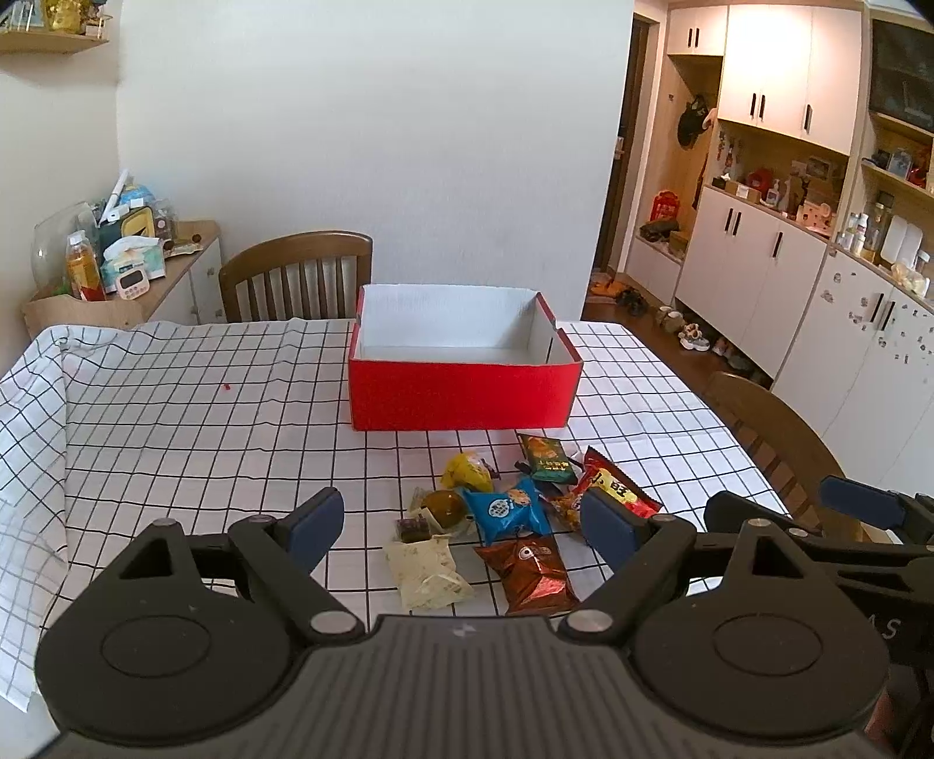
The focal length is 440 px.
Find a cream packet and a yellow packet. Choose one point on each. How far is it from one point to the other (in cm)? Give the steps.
Cream packet: at (426, 572), depth ≈ 35.0 cm
Yellow packet: at (464, 470), depth ≈ 44.5 cm
Offset across the image ≈ 7.9 cm
Depth offset = 44.5 - 35.0 = 9.5 cm
Total distance = √(offset across the image² + depth offset²) = √(7.9² + 9.5²) = 12.4 cm
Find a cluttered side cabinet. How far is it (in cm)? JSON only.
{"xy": [174, 274], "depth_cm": 85.2}
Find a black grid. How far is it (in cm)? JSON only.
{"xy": [174, 421], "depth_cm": 50.6}
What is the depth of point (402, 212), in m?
1.278
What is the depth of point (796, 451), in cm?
59.5
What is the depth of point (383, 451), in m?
0.516
